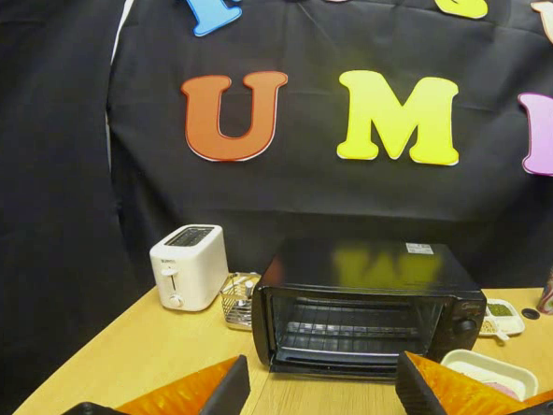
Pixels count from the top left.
1. Distance of the point at 440,182 from camera < 40 centimetres? (Y/N)
N
2. What's the distance to the white toaster from the camera position? Say it as you would aloud.
fifty-seven centimetres
